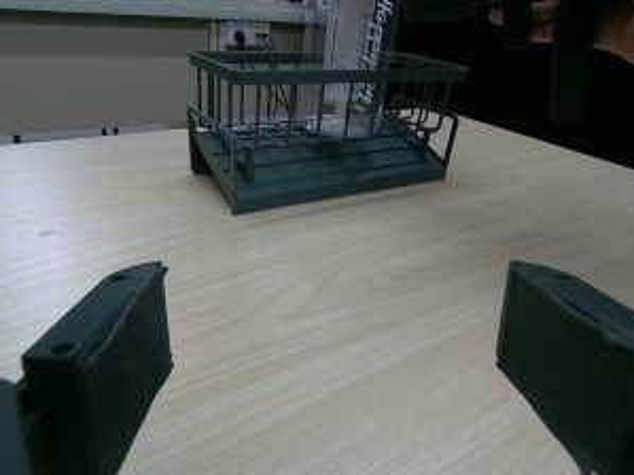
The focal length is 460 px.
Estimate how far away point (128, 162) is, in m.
0.42
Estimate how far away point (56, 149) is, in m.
0.43
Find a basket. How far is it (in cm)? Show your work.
Position in the image: (278, 164)
Edges: (326, 71), (326, 198)
Size in pixels = 198 - 71 = 127 px
Real size ~ 9.9 cm
Depth = focal length * real size / size in pixels = 460 * 9.9 / 127 = 35.9 cm
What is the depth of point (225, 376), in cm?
20.4
